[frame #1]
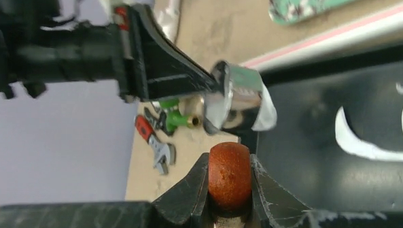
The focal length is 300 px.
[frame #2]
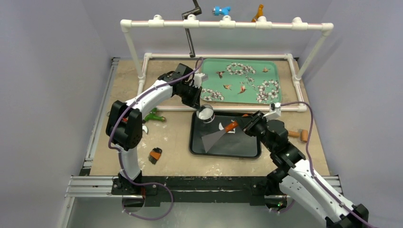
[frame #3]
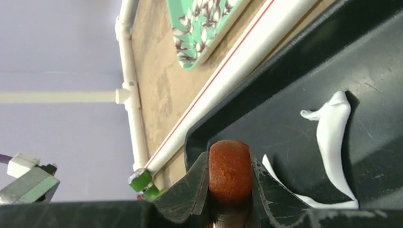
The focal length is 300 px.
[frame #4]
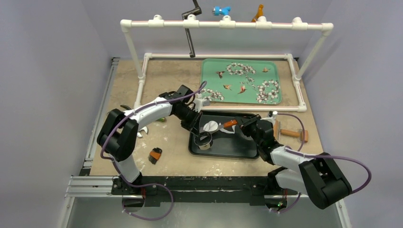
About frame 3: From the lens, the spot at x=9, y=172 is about 27cm away.
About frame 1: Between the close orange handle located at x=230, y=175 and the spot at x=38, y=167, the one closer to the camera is the close orange handle located at x=230, y=175.
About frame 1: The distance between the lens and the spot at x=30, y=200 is 73cm.
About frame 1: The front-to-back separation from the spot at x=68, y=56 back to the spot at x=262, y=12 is 15cm.
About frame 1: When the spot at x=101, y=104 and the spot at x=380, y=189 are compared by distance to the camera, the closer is the spot at x=380, y=189.
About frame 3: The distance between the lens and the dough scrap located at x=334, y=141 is 17cm.
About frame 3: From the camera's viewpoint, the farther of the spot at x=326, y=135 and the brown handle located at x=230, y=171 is the spot at x=326, y=135.
